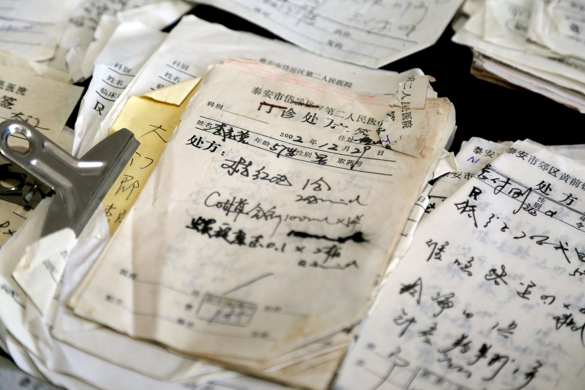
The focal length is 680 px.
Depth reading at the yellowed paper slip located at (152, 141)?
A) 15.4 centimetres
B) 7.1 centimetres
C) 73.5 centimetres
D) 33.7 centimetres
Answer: D) 33.7 centimetres
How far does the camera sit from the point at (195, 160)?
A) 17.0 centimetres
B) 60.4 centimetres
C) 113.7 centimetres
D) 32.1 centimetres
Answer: D) 32.1 centimetres
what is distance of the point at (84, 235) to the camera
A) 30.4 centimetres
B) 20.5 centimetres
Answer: A) 30.4 centimetres
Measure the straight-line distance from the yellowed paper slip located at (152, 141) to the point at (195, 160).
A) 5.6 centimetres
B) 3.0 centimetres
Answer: B) 3.0 centimetres
